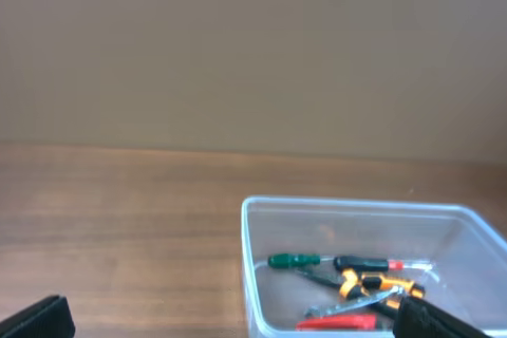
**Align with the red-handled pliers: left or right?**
right

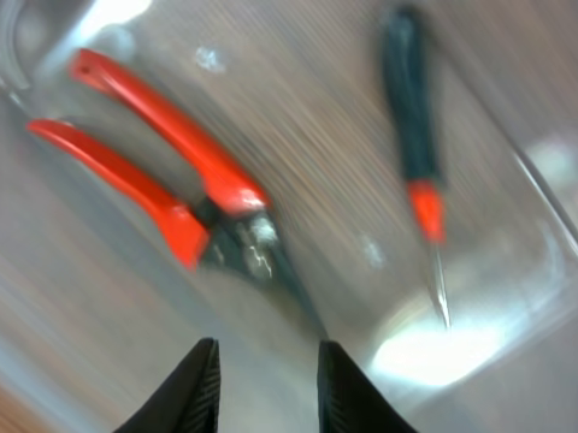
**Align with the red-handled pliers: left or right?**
left

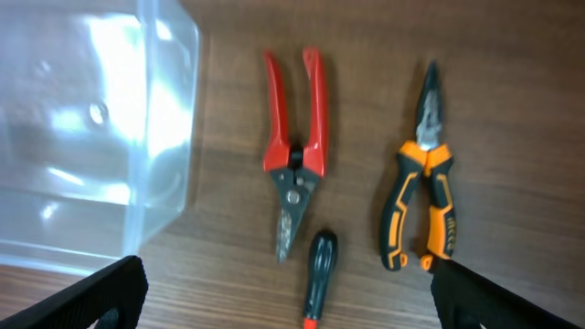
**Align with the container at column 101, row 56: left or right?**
left

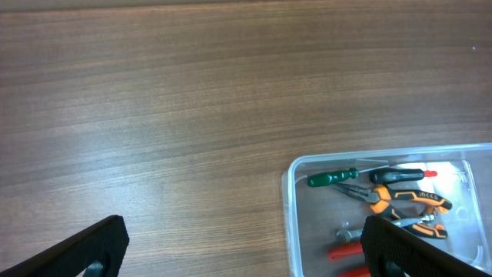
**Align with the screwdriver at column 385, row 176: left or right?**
right

